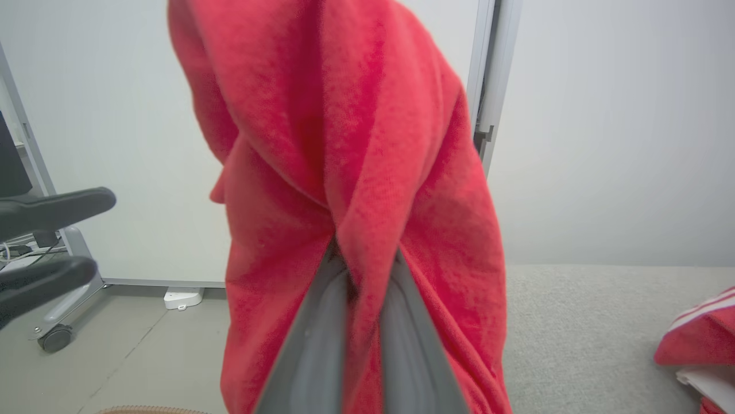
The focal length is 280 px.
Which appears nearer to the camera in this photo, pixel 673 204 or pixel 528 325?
pixel 528 325

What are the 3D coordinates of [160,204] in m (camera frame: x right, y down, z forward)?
(-0.493, -0.001, 0.669)

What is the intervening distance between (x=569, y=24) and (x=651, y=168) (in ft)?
1.274

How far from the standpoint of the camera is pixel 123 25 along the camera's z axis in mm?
512

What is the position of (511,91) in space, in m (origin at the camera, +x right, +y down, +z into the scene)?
(0.293, -0.227, 0.555)

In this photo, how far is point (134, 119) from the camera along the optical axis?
58.6 centimetres

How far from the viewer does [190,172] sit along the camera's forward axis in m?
0.635

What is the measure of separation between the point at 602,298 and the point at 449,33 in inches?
19.22

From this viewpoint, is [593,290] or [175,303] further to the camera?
[175,303]

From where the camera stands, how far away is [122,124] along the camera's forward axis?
59.0cm

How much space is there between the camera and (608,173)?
0.620 meters

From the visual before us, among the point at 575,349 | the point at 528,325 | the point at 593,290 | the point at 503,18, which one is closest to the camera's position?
the point at 575,349

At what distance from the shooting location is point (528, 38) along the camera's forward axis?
514 mm

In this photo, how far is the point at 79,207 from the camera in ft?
0.360

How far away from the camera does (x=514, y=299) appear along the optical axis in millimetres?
338

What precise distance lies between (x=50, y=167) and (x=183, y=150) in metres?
0.351

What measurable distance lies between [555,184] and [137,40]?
0.925 m

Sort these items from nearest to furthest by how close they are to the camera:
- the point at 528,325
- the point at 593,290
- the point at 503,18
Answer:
the point at 528,325, the point at 593,290, the point at 503,18

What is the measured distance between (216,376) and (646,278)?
2.599 ft

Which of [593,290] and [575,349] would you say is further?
[593,290]

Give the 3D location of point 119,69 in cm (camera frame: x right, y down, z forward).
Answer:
(-49.4, -27.3, 54.5)

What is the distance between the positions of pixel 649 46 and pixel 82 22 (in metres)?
1.104

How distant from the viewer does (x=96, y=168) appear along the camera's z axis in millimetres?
633
